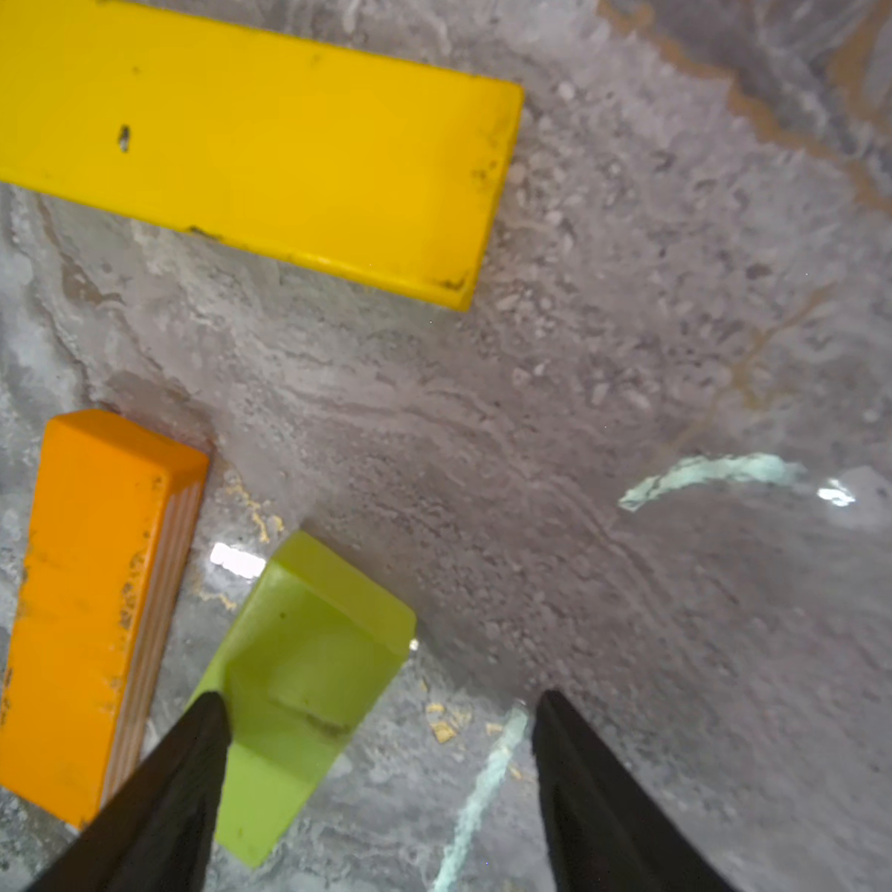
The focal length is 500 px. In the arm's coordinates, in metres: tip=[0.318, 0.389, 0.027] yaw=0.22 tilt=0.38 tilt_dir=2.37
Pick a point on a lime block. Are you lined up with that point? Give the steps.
Lime block: pixel (317, 657)
Where the gripper would land: (377, 723)
Error right in the image ≈ -0.011 m
Error up in the image ≈ 0.013 m
Image right, in the arm's axes = (cos(yaw), sin(yaw)) = (cos(0.22), sin(0.22)) = (0.976, 0.218)
Image up, in the arm's axes = (-sin(yaw), cos(yaw)) = (-0.218, 0.976)
Move = error right × image right + error up × image up = -0.011 × (0.976, 0.218) + 0.013 × (-0.218, 0.976) = (-0.014, 0.010) m
Target = tip + move = (0.318, 0.389) + (-0.014, 0.010) = (0.304, 0.399) m
Distance to move = √((-0.014)² + 0.010²) = 0.017 m
Lined up (within 0.02 m)? 0.017 < 0.02, so yes
